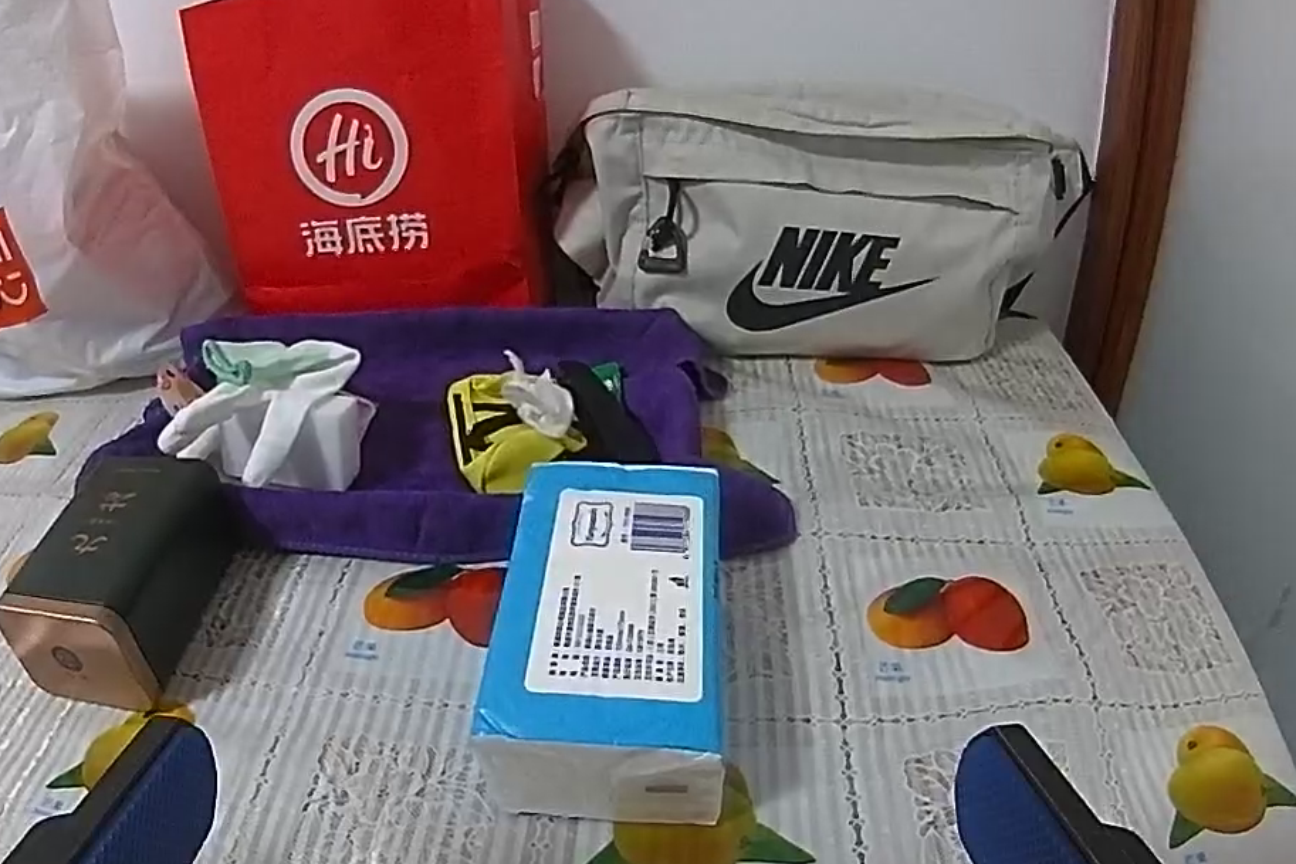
Relative to the purple towel seen at <408, 505>, is steering to the left a move toward or away from it?
A. toward
B. away from
-> A. toward
If I'm setting the blue tissue pack down, will it need more room than the grey Nike bag seen at <785, 217>?
A. no
B. yes
-> A. no
When packing a bag, which of the grey Nike bag seen at <785, 217> or the blue tissue pack is the bulkier item to fit in?
A. the grey Nike bag
B. the blue tissue pack
-> A. the grey Nike bag
